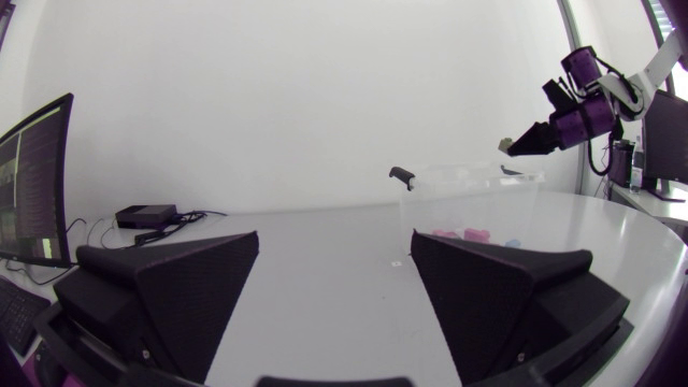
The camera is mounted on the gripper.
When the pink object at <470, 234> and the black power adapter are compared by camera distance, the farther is the black power adapter.
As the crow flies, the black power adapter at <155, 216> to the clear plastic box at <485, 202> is 86.5 centimetres.
